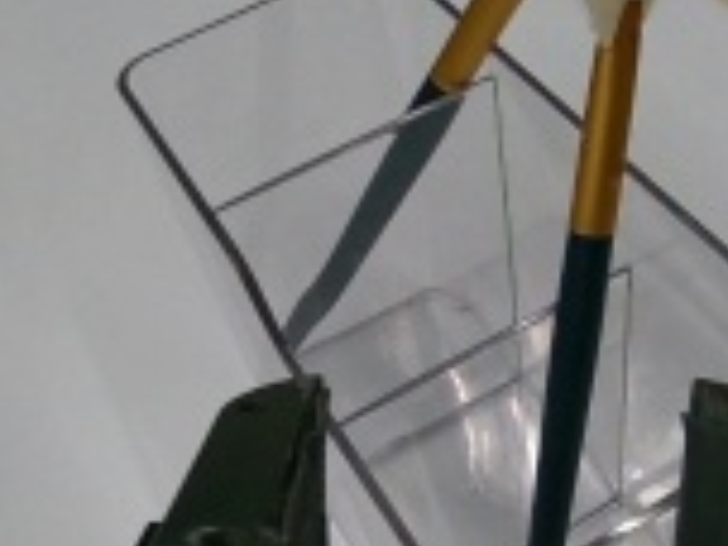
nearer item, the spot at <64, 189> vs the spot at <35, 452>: spot at <35, 452>
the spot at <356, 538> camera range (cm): 23.5
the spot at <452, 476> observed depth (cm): 24.4
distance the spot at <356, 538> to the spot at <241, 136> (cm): 9.3
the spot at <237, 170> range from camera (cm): 22.8
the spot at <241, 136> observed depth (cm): 22.5
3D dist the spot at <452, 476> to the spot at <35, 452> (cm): 11.2
